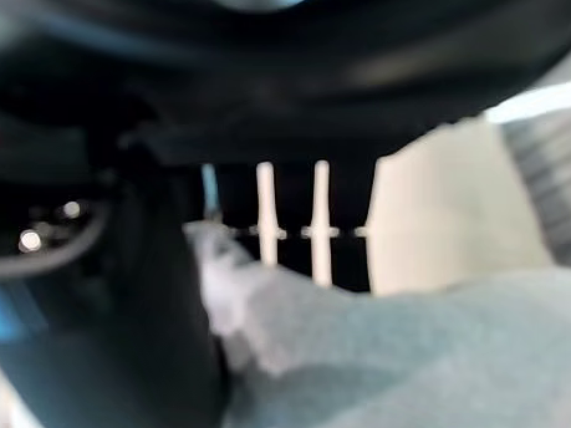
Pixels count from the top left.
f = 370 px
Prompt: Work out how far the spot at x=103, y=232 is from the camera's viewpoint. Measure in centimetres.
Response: ~6.1 cm

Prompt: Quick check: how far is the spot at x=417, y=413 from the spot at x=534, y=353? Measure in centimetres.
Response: ~4.3 cm

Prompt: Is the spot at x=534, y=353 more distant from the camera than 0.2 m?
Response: nope

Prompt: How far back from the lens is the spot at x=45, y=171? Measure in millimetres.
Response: ~61 mm

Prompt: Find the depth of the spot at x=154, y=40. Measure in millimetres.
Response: ~51 mm

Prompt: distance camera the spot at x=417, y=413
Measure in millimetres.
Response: ~108 mm

